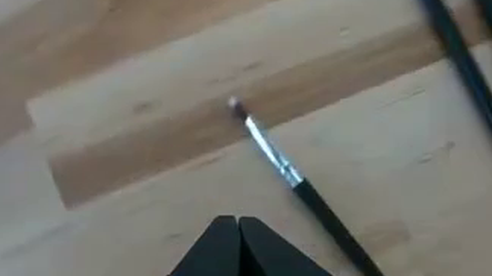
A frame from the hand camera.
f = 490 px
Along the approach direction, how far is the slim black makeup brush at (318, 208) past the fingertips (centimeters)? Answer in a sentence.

The forward offset of the slim black makeup brush at (318, 208) from the gripper's fingertips along the gripper's pointing direction is 6.7 centimeters.

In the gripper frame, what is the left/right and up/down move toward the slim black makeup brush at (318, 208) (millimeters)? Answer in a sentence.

Move the gripper 34 millimeters to the right and 24 millimeters down.

